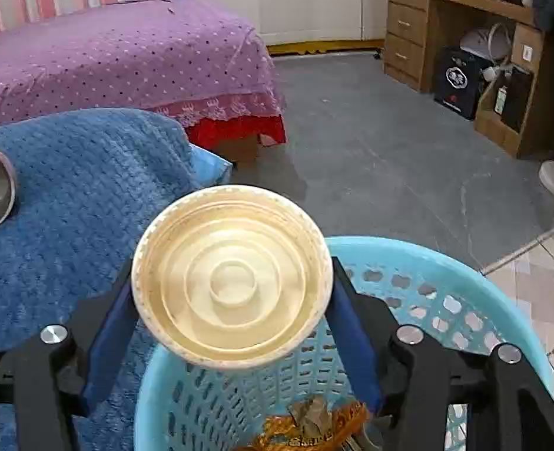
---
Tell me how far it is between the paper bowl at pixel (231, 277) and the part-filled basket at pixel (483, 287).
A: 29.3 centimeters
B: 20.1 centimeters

B

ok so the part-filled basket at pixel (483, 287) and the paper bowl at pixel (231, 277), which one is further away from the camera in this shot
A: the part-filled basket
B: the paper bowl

A

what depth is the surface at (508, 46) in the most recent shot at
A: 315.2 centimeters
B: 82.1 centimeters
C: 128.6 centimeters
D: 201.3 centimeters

C

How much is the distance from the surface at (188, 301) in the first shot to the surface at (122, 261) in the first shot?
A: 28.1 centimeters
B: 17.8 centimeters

B

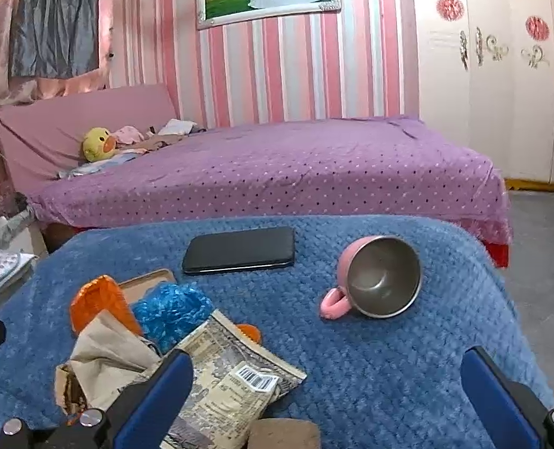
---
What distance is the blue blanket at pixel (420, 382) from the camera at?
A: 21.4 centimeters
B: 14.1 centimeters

A

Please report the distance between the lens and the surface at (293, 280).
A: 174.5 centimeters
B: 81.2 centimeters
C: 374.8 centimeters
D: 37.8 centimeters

D

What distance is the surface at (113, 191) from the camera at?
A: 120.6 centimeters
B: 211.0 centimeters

A

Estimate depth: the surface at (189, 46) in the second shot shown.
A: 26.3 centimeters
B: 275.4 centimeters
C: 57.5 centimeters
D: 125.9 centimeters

B

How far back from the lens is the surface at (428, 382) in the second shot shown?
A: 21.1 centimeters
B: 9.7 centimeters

A

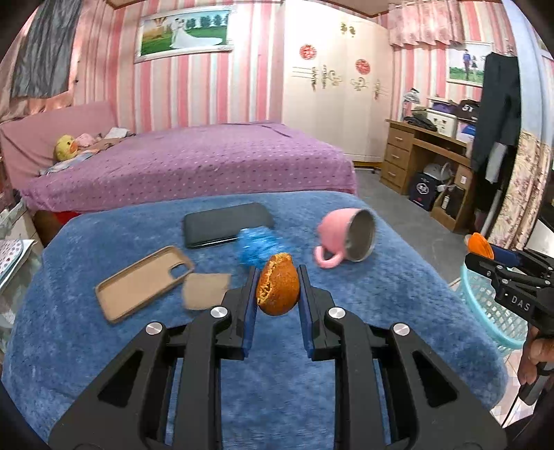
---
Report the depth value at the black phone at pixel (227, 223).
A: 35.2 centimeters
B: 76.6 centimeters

A

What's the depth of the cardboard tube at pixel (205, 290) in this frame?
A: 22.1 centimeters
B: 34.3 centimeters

A

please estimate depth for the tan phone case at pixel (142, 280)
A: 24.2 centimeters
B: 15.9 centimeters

A

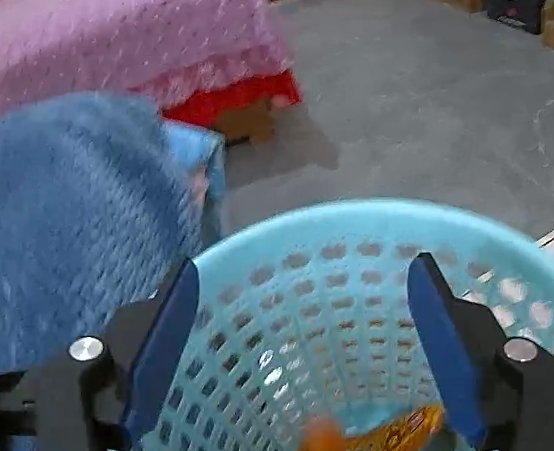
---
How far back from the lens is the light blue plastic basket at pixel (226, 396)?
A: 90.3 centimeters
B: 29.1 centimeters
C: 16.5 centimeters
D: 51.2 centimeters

B

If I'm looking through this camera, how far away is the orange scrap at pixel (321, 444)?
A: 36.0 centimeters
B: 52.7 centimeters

A

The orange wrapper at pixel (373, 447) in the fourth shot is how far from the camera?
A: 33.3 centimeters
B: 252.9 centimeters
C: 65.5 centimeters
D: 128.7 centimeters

A

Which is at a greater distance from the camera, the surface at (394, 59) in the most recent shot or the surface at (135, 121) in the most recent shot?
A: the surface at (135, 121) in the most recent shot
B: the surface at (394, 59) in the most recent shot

B

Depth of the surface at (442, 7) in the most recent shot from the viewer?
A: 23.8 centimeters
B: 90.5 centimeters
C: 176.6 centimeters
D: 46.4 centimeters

C

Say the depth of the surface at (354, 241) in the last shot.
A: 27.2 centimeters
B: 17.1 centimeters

A

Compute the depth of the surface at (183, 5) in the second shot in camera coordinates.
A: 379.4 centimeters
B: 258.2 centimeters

B

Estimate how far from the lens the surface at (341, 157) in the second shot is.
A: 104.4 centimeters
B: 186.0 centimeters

A

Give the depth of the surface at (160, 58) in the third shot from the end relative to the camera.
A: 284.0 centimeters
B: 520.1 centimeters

A

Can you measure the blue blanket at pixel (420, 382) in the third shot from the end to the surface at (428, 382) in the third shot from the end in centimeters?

0.7 centimeters

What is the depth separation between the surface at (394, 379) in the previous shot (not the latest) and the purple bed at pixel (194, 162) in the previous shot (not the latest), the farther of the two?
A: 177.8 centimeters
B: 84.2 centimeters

B

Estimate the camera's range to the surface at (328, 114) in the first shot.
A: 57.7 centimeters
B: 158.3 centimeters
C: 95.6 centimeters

B

